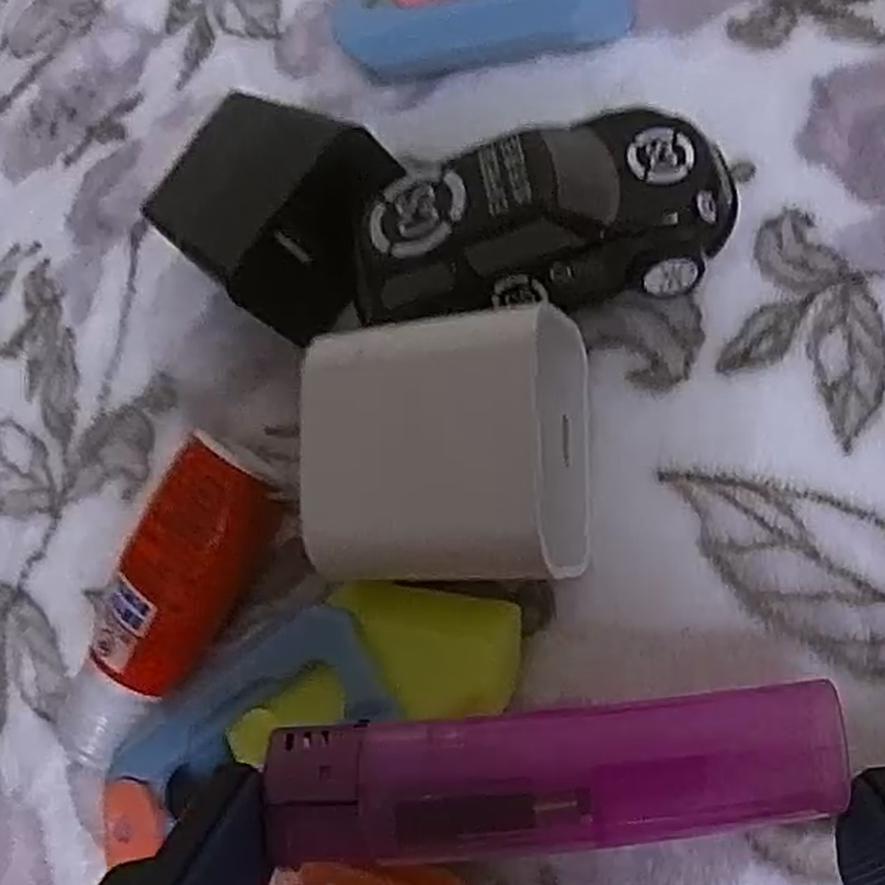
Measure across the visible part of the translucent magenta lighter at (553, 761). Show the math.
True size ≈ 1.9 cm
Opposite edges: (549, 709), (562, 850)
Size in pixels = sqrt((562 - 549)^2 + (850 - 709)^2) = 142 px
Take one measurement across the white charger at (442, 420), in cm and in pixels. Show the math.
True size ≈ 4.1 cm
Opposite edges: (441, 317), (446, 579)
Size in pixels = sqrt((446 - 441)^2 + (579 - 317)^2) = 262 px
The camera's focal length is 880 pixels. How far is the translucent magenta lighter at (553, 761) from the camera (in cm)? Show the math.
Depth = focal length * true size / size in pixels = 880 * 1.9 / 142 = 11.8 cm
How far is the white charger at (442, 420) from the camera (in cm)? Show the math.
Depth = focal length * true size / size in pixels = 880 * 4.1 / 262 = 13.8 cm
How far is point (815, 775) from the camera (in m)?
0.108
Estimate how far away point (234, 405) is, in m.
0.186
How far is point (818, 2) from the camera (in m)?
0.155
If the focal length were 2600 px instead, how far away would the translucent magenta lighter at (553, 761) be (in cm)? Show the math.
Depth = focal length * true size / size in pixels = 2600 * 1.9 / 142 = 34.8 cm
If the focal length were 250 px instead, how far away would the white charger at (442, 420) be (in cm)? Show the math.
Depth = focal length * true size / size in pixels = 250 * 4.1 / 262 = 3.9 cm
